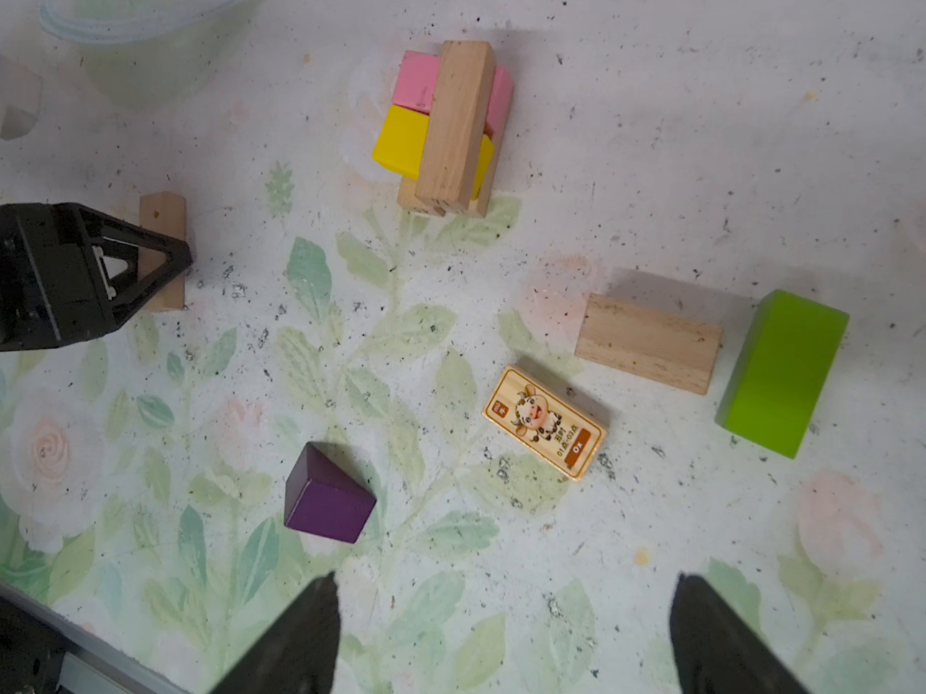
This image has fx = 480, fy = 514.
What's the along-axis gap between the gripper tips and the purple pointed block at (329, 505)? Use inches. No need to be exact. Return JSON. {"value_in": 5}
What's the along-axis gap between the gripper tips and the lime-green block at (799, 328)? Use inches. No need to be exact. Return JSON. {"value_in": 5}
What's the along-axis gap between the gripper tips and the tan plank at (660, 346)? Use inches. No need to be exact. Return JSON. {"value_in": 5}
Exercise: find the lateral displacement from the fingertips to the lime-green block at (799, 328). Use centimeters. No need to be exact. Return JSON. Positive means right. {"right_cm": 12}
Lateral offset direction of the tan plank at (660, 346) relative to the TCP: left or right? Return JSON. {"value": "right"}
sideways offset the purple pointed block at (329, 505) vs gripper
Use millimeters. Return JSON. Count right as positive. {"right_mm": -95}
